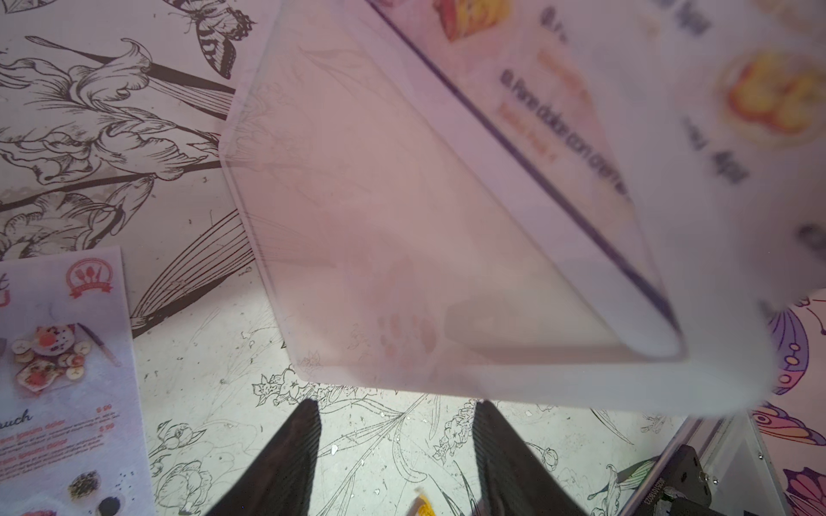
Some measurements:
Projected onto the approach axis, the distance from the fingertips to the pale Special Menu located at (73, 445) comes to 3.4 cm.
Along its own axes, the gripper should go toward the pale Special Menu located at (73, 445) by 17.9 cm left and 7.2 cm down.
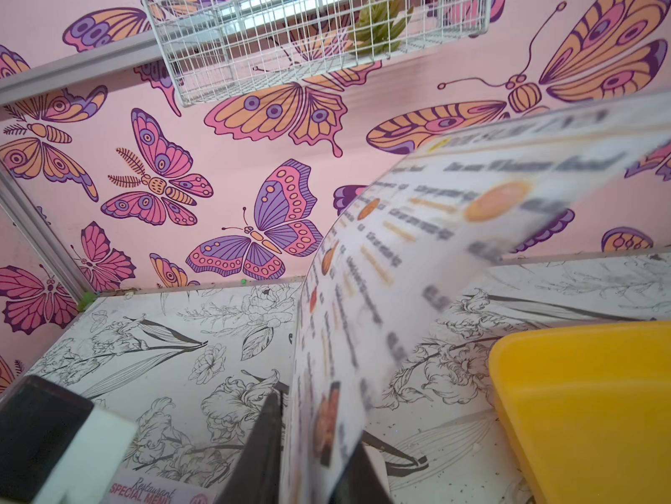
Projected onto the approach axis, the distance from the fingertips to the yellow tray located at (603, 397) comes to 13.5 cm.
